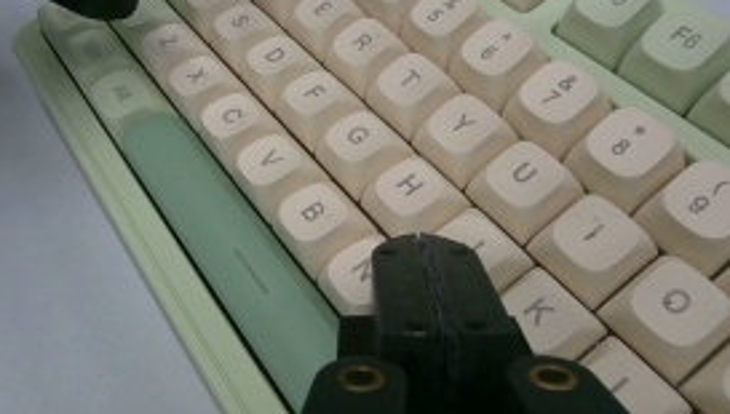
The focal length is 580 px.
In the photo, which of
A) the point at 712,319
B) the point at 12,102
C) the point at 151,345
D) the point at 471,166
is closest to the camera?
the point at 712,319

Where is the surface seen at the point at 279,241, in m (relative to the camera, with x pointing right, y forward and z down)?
(-0.019, 0.130, 0.008)

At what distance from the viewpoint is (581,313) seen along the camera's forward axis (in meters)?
0.104

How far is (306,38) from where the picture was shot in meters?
0.161

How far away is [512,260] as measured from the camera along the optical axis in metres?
0.112

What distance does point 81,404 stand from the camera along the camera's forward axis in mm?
141

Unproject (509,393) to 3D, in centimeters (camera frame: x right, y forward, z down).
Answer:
(1.6, 6.4, 2.1)

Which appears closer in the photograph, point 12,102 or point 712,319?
point 712,319

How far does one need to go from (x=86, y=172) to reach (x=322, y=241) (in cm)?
7.7

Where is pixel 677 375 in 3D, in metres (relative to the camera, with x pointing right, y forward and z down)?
(0.054, 0.097, 0.029)

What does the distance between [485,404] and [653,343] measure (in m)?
0.046

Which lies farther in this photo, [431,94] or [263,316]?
[431,94]

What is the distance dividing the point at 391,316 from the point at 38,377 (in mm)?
118

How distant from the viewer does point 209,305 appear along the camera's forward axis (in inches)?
4.91

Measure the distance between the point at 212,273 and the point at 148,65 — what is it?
0.075 metres

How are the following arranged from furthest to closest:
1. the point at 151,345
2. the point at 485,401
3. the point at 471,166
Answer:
1. the point at 151,345
2. the point at 471,166
3. the point at 485,401

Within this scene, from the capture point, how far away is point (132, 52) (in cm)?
17.7

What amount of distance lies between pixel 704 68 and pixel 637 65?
0.043 feet

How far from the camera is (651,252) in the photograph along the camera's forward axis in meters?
0.108

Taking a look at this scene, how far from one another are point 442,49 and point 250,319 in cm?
7.9

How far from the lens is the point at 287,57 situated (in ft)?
0.507

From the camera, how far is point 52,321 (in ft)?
0.512

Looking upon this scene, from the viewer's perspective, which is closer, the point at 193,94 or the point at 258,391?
the point at 258,391
